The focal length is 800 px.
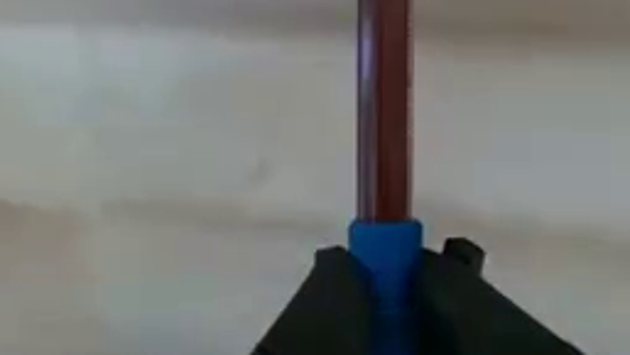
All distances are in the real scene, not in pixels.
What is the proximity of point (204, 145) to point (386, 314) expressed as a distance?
0.105m

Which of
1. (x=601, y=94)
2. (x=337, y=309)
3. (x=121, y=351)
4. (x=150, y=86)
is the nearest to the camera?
(x=337, y=309)

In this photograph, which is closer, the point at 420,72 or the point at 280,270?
the point at 420,72

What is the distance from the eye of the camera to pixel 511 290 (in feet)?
0.607

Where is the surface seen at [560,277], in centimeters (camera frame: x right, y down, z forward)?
(5.5, 2.2, 18.1)

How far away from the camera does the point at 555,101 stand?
16.6 centimetres

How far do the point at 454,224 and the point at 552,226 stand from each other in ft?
0.070

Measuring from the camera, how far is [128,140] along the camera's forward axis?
199 millimetres

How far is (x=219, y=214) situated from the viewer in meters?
0.199

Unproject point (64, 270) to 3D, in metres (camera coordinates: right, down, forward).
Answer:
(-0.069, 0.026, 0.220)

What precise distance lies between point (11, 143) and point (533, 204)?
0.439ft

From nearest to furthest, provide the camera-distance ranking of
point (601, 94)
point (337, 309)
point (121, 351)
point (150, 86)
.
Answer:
point (337, 309) < point (601, 94) < point (150, 86) < point (121, 351)

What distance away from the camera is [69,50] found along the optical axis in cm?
19.4

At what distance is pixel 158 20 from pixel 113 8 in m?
0.012

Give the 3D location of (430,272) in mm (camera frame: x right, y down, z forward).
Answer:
(14, 11, 97)

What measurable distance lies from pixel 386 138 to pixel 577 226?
8.9 cm

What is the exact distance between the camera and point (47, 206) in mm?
214

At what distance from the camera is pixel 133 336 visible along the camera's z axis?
22.1 cm

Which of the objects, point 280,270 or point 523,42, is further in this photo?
point 280,270

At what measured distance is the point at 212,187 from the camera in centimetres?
19.7

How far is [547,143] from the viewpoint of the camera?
0.170 meters

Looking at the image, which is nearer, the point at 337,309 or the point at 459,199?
the point at 337,309

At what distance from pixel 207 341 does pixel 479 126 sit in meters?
0.094
